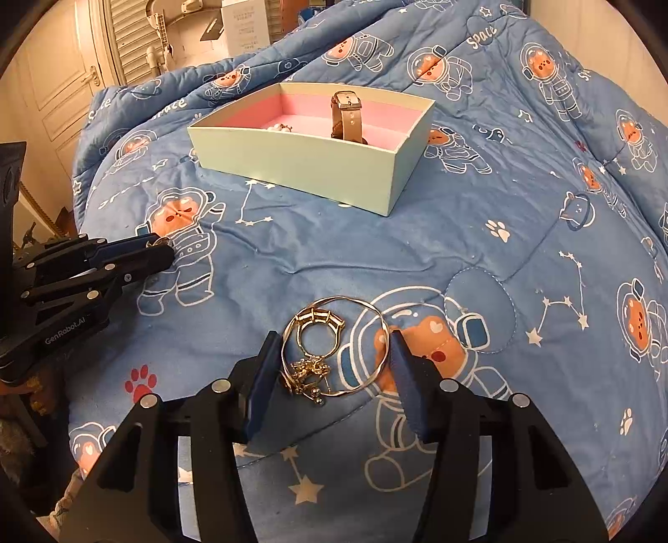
Going by depth from the camera, is the spot at (250, 419) the nearer one relative to the spot at (469, 238)? -> yes
For my depth test, please say which of the spot at (487, 277) and the spot at (415, 92) is the farther object. -> the spot at (415, 92)
Which is nearest the camera out of the spot at (221, 174) and the spot at (243, 73)? -> the spot at (221, 174)
How far from the camera would you say the spot at (358, 133) is (cm)? Round it. -> 20 cm
How far off is the spot at (358, 133) from the spot at (469, 238) (cm)? Round it. -> 12 cm
